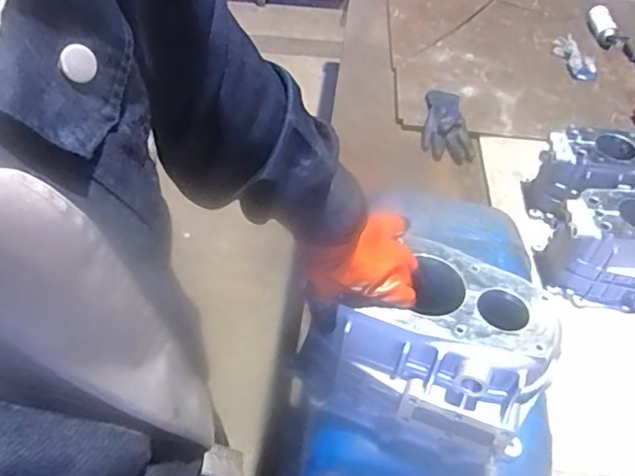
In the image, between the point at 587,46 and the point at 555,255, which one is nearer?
the point at 555,255

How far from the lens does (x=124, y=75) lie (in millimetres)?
237

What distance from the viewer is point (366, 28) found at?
5.637ft

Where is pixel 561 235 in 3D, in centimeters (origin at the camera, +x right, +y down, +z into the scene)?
(43.3, -0.5, 103.1)

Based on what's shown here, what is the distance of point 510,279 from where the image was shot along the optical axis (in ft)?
1.952

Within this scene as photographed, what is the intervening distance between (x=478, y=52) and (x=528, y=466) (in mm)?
1266

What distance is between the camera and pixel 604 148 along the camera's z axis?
111.0cm

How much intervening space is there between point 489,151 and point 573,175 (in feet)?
0.855

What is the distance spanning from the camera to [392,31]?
1681 millimetres

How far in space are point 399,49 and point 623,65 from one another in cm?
63.5

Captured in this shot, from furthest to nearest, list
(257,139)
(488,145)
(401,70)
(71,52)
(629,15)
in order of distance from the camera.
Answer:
(629,15) → (401,70) → (488,145) → (257,139) → (71,52)

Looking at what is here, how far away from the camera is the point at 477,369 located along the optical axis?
545 mm

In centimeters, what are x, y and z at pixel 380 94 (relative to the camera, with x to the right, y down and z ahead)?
(16.2, -37.1, 149.2)

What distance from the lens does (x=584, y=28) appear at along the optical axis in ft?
5.624

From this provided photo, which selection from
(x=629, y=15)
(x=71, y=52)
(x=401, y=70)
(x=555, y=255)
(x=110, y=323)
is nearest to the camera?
(x=110, y=323)

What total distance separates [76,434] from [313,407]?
1.584 feet

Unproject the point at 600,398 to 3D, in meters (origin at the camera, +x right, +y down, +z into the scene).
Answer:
(0.457, 0.259, 0.940)

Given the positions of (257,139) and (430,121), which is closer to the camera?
(257,139)

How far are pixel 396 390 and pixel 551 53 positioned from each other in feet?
4.622

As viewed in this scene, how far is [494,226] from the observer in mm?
877

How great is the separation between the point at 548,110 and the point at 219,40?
1252mm

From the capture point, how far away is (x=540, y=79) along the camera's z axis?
148.9cm

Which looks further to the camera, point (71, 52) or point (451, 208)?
point (451, 208)
